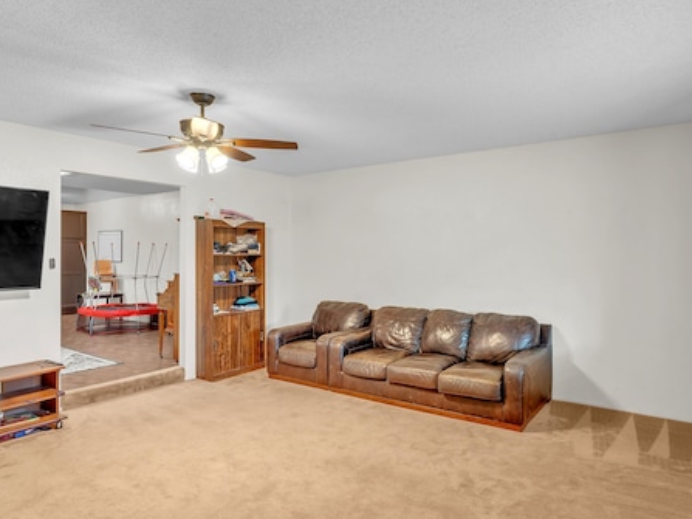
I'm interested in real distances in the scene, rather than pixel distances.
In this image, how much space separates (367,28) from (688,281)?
3.27 metres

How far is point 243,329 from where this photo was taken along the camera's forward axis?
5881 mm

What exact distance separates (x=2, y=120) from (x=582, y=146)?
489 cm

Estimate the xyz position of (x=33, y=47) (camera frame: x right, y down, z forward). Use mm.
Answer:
(-1626, -1114, 2791)

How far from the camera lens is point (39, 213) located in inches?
172

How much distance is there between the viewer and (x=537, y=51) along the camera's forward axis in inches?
98.9

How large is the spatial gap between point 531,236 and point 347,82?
2.47 meters

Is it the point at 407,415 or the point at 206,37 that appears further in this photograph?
the point at 407,415

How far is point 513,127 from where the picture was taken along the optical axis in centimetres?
396

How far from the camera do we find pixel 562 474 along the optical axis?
2.87m

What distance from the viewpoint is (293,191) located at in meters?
6.69

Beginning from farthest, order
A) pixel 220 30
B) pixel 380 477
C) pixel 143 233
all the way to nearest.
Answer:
pixel 143 233
pixel 380 477
pixel 220 30

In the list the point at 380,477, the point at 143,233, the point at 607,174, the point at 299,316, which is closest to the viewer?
the point at 380,477

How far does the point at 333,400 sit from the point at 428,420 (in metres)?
1.02

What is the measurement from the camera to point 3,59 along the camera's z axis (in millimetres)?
2992

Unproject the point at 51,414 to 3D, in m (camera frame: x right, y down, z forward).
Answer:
(-2.30, 1.23, 4.07)

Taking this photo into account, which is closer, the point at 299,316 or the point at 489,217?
the point at 489,217

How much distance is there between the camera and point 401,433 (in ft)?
12.2

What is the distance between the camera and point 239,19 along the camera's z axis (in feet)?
7.71

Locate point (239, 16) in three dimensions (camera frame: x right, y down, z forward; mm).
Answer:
(-476, -1114, 2321)

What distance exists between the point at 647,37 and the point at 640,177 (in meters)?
1.95

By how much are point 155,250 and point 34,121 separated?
5.02 m

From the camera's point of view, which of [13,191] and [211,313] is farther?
[211,313]
